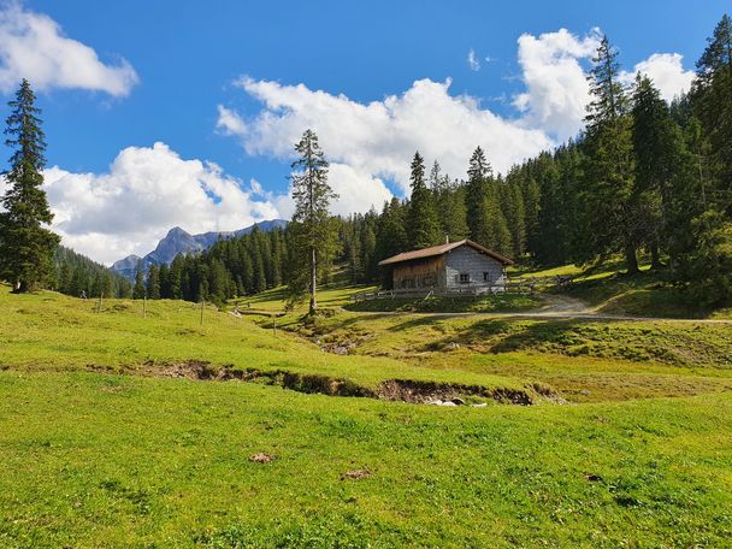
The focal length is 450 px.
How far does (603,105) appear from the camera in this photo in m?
49.9

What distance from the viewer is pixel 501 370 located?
2919 centimetres

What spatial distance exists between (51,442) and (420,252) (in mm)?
53097

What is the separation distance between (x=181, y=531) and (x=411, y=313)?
4273cm

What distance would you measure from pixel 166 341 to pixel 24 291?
28583 mm

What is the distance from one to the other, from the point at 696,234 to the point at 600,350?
14.9m

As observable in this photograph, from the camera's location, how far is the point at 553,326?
3588 cm

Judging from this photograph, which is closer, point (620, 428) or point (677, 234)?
point (620, 428)

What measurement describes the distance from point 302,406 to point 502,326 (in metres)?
25.8

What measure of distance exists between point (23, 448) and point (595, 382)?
25.5m

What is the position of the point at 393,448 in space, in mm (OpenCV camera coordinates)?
(782, 5020, 12852)

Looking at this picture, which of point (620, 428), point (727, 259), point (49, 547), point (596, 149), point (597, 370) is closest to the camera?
point (49, 547)

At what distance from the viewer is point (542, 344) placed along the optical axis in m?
33.6

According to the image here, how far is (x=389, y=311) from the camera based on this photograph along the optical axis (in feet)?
182

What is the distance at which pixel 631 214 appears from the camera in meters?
47.3

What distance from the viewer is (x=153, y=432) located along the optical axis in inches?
527

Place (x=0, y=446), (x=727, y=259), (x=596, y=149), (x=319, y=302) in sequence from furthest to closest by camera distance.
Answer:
1. (x=319, y=302)
2. (x=596, y=149)
3. (x=727, y=259)
4. (x=0, y=446)

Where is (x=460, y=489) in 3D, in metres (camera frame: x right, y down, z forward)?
(2.20, 5.00, 10.37)

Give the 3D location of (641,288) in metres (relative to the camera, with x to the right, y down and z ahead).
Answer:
(26.58, 1.34, 43.03)

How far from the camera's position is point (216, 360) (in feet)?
76.4

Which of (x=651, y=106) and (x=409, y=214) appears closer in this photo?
(x=651, y=106)

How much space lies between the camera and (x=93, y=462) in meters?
11.1

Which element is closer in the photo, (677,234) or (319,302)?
(677,234)
